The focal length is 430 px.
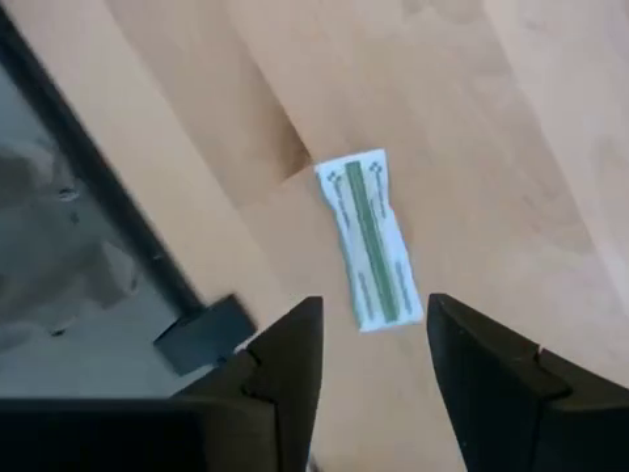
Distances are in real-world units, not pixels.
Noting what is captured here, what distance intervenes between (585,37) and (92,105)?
0.227 m

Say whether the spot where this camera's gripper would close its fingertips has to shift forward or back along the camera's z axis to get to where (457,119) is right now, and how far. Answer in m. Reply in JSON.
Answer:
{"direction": "forward", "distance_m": 0.078}

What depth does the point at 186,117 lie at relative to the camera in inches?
8.26

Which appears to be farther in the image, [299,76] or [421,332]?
[421,332]

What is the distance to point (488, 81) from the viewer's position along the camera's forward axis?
0.180m

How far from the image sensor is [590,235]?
18.8 cm

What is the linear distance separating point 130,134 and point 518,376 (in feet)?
0.692

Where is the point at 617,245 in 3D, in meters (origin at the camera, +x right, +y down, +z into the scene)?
(0.139, 0.004, 0.187)

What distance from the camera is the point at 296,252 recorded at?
8.60 inches

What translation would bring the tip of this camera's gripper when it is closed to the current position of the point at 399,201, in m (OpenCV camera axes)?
(0.025, -0.036, 0.093)

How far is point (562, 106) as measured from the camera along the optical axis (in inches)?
6.96

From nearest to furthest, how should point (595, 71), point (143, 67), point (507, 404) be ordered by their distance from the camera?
point (507, 404) < point (595, 71) < point (143, 67)

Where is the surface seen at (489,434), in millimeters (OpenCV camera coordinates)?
(30, 34, 72)

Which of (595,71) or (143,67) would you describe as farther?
(143,67)

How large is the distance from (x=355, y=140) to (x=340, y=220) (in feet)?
0.127

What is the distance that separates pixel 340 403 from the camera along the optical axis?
238mm

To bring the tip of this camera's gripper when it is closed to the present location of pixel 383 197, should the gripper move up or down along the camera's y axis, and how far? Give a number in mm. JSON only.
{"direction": "up", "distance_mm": 38}

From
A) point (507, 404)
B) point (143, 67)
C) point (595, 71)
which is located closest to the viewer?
point (507, 404)

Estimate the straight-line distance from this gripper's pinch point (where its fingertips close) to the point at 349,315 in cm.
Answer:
11.6

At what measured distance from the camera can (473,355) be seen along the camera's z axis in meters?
0.077

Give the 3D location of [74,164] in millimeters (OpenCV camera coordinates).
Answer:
(-127, -38, 231)

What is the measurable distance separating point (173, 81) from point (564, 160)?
0.183 m

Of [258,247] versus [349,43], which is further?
[258,247]

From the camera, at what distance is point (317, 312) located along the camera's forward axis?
0.094 metres

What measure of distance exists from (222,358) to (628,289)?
208 millimetres

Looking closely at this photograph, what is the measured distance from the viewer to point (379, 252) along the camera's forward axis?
0.208m

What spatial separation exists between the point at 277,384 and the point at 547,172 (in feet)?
0.560
